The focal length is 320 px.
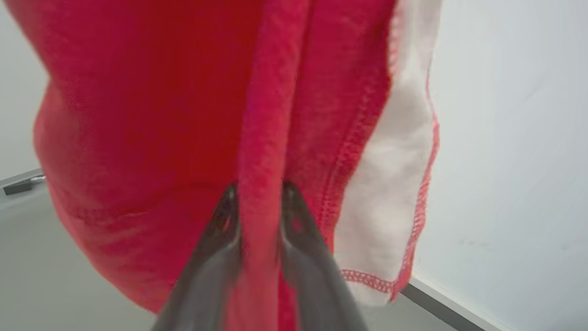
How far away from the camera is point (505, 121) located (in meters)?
0.483

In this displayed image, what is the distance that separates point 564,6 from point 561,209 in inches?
10.71

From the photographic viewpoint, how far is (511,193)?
0.505 metres

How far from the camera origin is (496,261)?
55.0 cm

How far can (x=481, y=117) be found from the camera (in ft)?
1.649

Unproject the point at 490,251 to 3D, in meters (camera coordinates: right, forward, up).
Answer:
(0.336, 0.551, -0.147)

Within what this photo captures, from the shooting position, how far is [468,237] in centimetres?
57.0

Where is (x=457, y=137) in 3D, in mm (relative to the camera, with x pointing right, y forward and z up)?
(265, 533, 45)

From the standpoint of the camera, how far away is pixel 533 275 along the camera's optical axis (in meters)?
0.518

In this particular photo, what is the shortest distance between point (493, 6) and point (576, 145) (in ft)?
0.712

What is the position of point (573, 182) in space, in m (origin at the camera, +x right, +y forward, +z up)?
(0.385, 0.449, -0.023)

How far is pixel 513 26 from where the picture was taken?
44.4 cm

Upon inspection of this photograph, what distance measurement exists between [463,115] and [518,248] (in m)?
0.234

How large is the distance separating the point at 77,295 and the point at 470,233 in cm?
76.0

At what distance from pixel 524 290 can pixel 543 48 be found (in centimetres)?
37.9

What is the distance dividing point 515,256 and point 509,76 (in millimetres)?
288

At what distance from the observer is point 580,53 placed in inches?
16.03

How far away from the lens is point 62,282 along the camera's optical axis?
61.9cm
